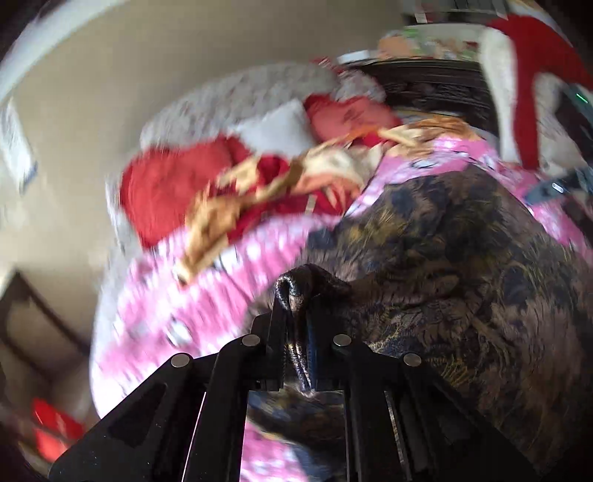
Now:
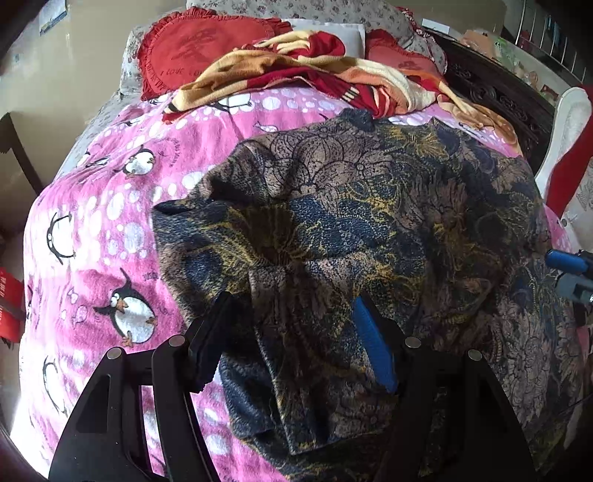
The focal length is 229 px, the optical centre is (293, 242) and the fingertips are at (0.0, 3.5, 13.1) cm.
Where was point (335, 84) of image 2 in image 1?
[295, 201]
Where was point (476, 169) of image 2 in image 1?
[434, 219]
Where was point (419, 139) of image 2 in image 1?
[377, 224]
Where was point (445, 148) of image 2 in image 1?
[402, 216]
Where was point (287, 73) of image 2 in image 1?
[254, 214]
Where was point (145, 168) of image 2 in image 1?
[187, 339]
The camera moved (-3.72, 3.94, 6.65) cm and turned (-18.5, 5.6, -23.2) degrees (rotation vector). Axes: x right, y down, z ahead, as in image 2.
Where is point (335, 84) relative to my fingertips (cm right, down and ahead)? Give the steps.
Match in image 1: (295, 201)
Lens distortion: too large to triangulate
Depth ≈ 23.9 cm
Right of the camera ≈ 5.4 cm
Down from the camera ≈ -20.3 cm
From the fingertips = (right, down, depth) - fingertips = (5.4, -20.3, 23.9) - (0.0, 3.5, 13.1) = (5.4, -23.8, 10.8) cm
Would the fingertips close on that exact spot? no
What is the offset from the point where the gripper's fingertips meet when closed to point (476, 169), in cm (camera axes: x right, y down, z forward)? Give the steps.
Match in image 1: (434, 219)
Lens distortion: too large to triangulate
Depth ≈ 18.5 cm
Right of the camera ≈ 20.5 cm
Down from the camera ≈ -8.2 cm
From the fingertips = (right, down, depth) - fingertips = (20.5, -8.2, 18.5) - (0.0, 3.5, 13.1) = (20.5, -11.7, 5.4) cm
Would the fingertips close on that exact spot? no
